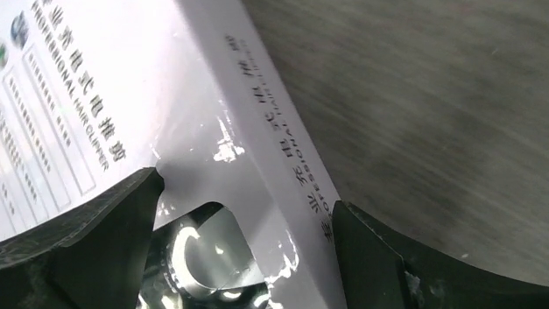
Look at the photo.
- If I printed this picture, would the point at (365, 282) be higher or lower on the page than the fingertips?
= lower
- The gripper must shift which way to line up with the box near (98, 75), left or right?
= left
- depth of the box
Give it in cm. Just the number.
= 16.1
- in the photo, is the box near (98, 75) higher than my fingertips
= yes
